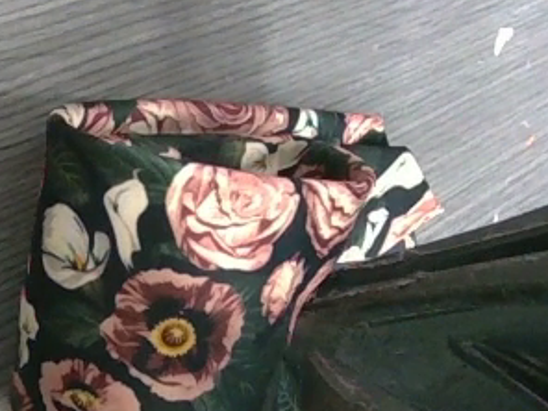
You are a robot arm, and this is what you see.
- camera depth of the spot at pixel [421, 313]: 146 millimeters
- camera depth of the spot at pixel [158, 76]: 173 millimeters
- distance from camera to the spot at pixel [252, 369]: 139 millimeters
- the spot at pixel [535, 152] or the spot at pixel [300, 374] in front: The spot at pixel [300, 374]
